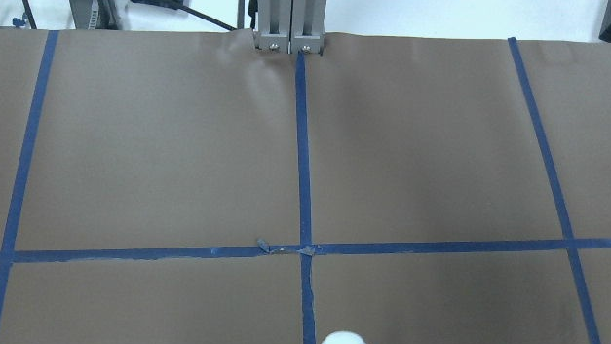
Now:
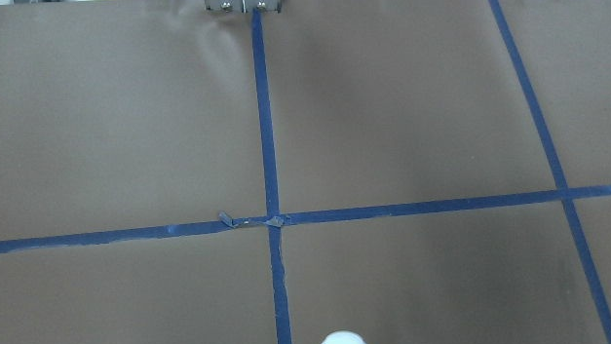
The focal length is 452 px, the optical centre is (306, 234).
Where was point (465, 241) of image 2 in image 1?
[477, 281]
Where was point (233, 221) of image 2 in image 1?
[270, 247]
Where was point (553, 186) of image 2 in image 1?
[560, 236]
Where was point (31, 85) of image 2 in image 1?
[93, 107]
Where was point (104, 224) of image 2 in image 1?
[154, 242]
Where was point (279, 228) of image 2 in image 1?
[310, 257]
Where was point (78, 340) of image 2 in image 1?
out of view
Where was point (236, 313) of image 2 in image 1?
[268, 332]
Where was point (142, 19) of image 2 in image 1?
[196, 52]
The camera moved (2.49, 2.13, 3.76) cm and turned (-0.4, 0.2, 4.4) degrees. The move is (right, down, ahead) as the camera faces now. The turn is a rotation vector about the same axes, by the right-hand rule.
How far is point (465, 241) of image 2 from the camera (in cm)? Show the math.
In image 1: (477, 281)
Lens distortion: small
Without the rotation = (477, 281) rotated by (0.4, -0.2, -4.4) degrees = (478, 265)
Disparity in y = 265 − 241 = 24 px
Pixels from centre = 265 − 234 = 31 px
Depth = (focal length × move down − pixels from centre × move ahead) / disparity = (452 × 2.13 − 31 × 3.76) / 24 = (962.76 − 116.56) / 24 = 846.2 / 24 = 35.3 cm
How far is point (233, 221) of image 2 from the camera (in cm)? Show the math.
In image 1: (270, 247)
Lens distortion: small
Without the rotation = (270, 247) rotated by (0.4, -0.2, -4.4) degrees = (269, 247)
Disparity in x = 269 − 233 = 36 px
Pixels from centre = 269 − 306 = -37 px
Depth = (focal length × move right − pixels from centre × move ahead) / disparity = (452 × 2.49 − (-37) × 3.76) / 36 = (1125.48 − (-139.12)) / 36 = 1264.6 / 36 = 35.1 cm
